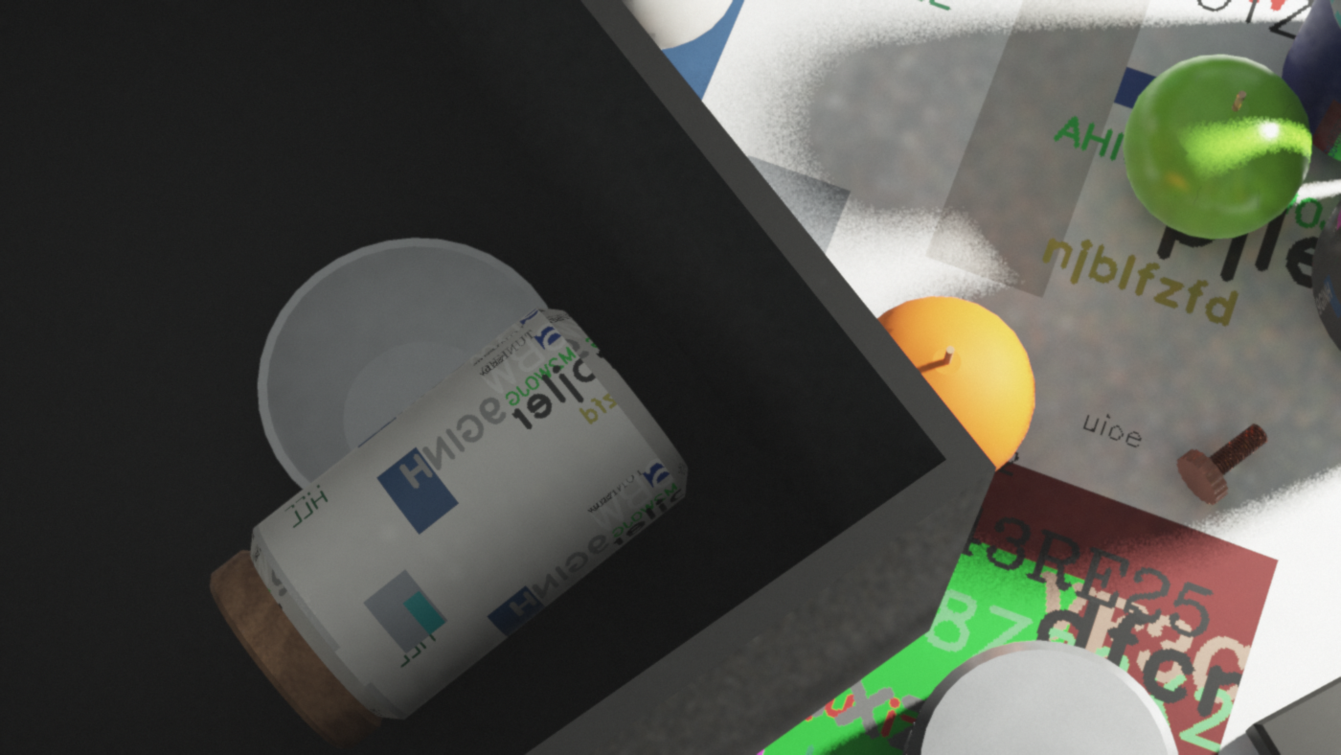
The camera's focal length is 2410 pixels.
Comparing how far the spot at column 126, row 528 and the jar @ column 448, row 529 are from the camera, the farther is the spot at column 126, row 528.
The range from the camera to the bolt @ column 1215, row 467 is 79 cm.
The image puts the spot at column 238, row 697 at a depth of 78 cm.
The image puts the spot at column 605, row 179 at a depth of 78 cm.
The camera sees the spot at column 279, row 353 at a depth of 79 cm.
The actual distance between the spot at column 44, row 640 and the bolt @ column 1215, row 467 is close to 39 cm.
